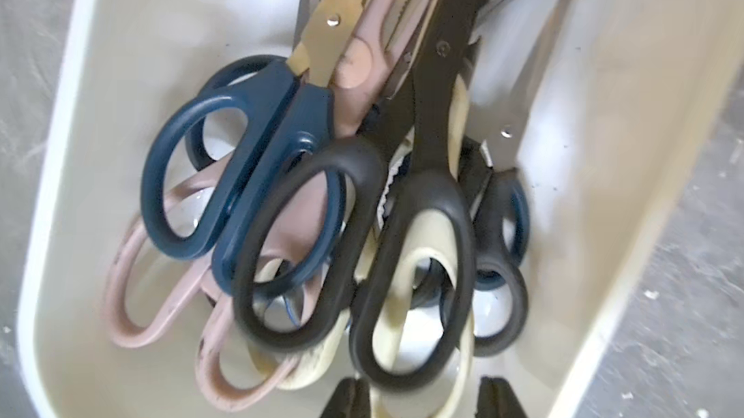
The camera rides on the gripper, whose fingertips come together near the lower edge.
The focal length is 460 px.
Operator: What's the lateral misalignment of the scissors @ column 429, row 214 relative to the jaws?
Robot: 0.5 cm to the right
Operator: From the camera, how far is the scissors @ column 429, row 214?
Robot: ~14.1 cm
